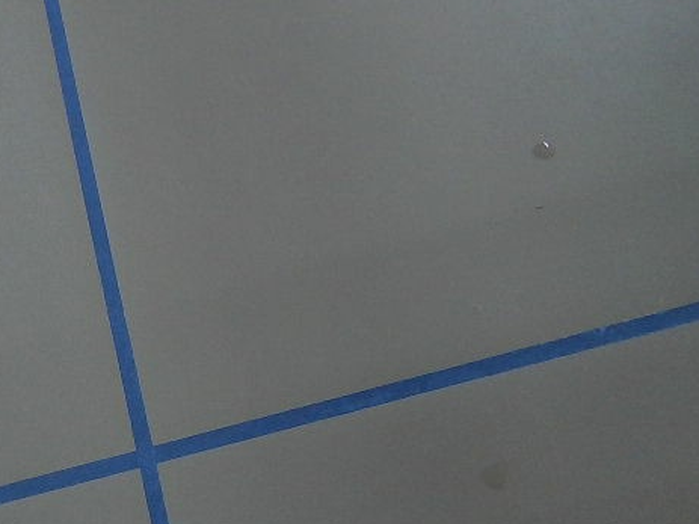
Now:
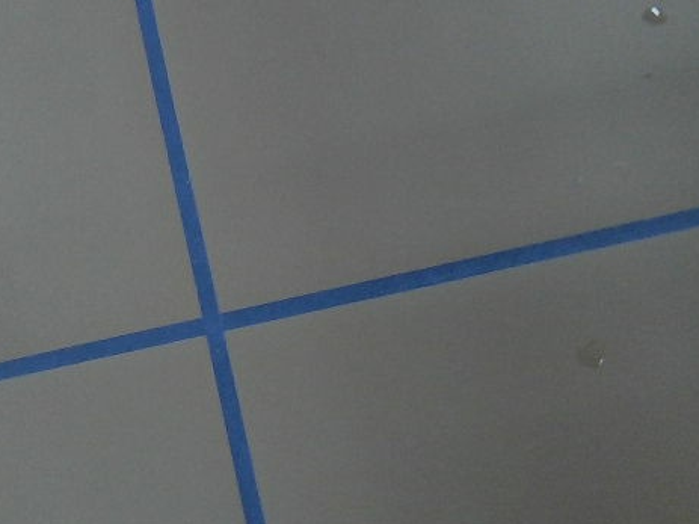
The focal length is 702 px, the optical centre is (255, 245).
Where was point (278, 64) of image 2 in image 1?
[201, 205]
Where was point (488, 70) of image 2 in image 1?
[393, 206]
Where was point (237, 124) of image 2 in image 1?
[165, 263]
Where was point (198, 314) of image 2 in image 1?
[132, 447]
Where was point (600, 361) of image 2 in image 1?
[507, 481]
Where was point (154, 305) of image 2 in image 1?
[91, 440]
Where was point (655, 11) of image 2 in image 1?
[546, 145]
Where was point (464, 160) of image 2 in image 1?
[374, 292]
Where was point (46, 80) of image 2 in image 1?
out of view
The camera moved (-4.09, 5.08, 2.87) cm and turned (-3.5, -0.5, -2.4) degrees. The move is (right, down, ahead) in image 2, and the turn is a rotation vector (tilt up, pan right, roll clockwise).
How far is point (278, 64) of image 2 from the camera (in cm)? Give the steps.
Same point in image 1: (201, 205)
Lens distortion: small
Corrected for the turn = (201, 205) rotated by (3.5, 0.5, 2.4) degrees = (210, 160)
Parallax in y = 160 − 64 = 96 px
Pixels from centre = 160 − 245 = -85 px
Depth = (focal length × move down − pixels from centre × move ahead) ÷ parallax = (702 × 5.08 − (-85) × 2.87) ÷ 96 = (3566.16 − (-243.95)) ÷ 96 = 3810.11 ÷ 96 = 39.7 cm
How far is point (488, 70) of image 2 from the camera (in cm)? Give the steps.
Same point in image 1: (393, 206)
Lens distortion: small
Corrected for the turn = (393, 206) rotated by (3.5, 0.5, 2.4) degrees = (403, 169)
Parallax in y = 169 − 70 = 99 px
Pixels from centre = 169 − 245 = -76 px
Depth = (focal length × move down − pixels from centre × move ahead) ÷ parallax = (702 × 5.08 − (-76) × 2.87) ÷ 99 = (3566.16 − (-218.12)) ÷ 99 = 3784.28 ÷ 99 = 38.2 cm
